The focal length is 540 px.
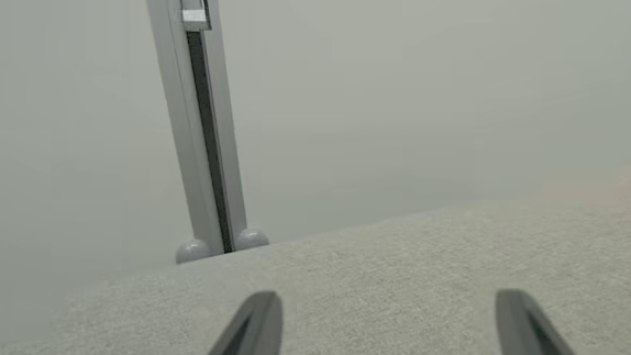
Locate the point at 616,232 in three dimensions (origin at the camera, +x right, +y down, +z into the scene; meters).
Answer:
(0.183, 0.031, 0.306)

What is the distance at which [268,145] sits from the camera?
66.5 cm

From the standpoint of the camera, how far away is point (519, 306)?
9.2 cm

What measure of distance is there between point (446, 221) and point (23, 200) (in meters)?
0.442

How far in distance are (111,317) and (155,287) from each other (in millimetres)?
35

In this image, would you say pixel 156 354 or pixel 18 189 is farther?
pixel 18 189

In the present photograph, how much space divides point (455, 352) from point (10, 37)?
514mm

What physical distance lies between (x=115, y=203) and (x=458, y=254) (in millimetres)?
440

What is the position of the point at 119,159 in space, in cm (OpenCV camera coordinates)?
(-20.2, -1.5, 61.3)

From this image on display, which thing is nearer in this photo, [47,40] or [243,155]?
[47,40]

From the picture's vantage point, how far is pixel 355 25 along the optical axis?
66.2cm

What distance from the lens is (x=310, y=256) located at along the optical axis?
0.318m

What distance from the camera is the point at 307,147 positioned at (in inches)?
26.85

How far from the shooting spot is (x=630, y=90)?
84.1 cm

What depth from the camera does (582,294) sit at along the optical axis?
0.236 meters

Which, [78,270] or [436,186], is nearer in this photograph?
[78,270]

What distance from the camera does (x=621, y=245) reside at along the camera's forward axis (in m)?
0.284
